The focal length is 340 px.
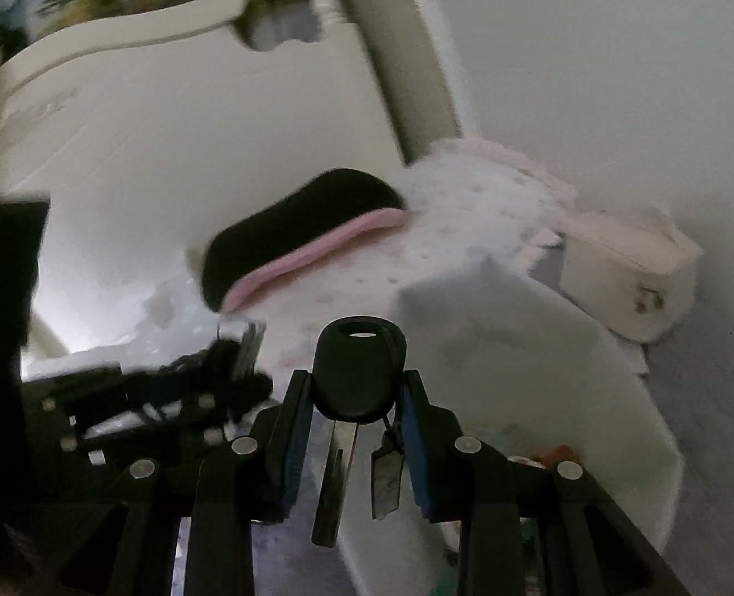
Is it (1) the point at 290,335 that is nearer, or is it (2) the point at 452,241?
(1) the point at 290,335

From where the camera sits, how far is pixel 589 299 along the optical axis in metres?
0.39

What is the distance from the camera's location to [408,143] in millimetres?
832

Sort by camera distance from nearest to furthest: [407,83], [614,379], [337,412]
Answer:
[337,412], [614,379], [407,83]

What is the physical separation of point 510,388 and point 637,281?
0.19 m

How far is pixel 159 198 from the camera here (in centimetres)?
54.3

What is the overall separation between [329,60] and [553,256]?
1.917 feet

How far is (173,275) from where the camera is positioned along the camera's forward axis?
23.54 inches

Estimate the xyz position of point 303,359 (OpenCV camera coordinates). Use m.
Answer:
(-0.077, 0.075, 0.409)

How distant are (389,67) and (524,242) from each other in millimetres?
528

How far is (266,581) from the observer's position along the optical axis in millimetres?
248

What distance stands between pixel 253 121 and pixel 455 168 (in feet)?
1.32

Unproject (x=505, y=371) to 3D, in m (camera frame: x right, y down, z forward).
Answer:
(0.160, 0.085, 0.370)

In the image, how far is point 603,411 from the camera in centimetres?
19.3

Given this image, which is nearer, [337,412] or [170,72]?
[337,412]

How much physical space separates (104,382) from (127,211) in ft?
1.85

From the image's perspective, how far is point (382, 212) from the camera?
47.3 cm

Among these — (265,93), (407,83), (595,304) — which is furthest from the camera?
(407,83)

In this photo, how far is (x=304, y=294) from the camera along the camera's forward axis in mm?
479

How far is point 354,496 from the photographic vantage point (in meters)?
0.20

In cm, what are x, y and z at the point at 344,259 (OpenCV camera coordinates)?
(-3.4, -5.8, 51.8)

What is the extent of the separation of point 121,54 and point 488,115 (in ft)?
2.35

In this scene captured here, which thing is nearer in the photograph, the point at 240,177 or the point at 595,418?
the point at 595,418
